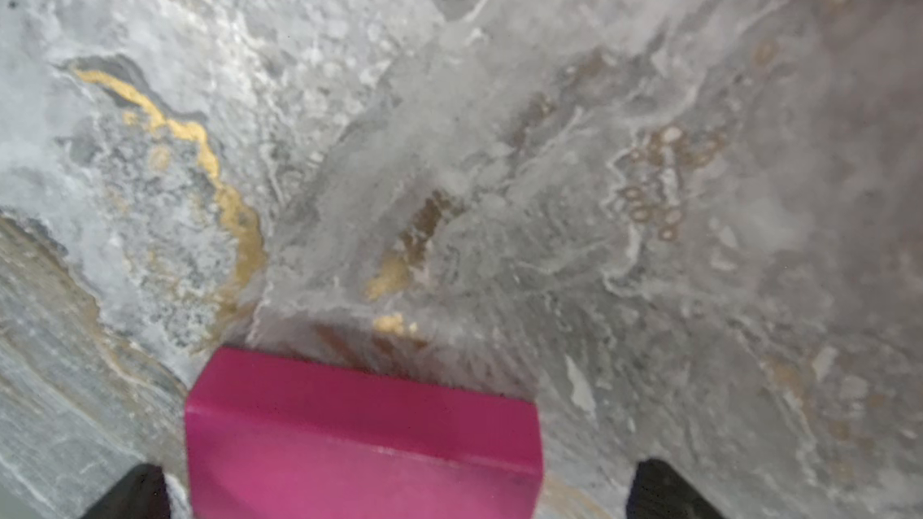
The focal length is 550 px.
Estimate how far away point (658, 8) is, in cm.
7.2
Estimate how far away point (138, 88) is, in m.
0.086
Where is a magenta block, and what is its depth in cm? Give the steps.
Location: (361, 464)
Endpoints: (186, 431), (537, 497)
Span in the image = sqrt((537 - 186)^2 + (497 - 431)^2) = 357 px
Physical span ≈ 5.9 cm
Distance from the camera = focal length * physical span / span in the image = 550 * 5.9 / 357 = 9.1 cm
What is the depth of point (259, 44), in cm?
8.1
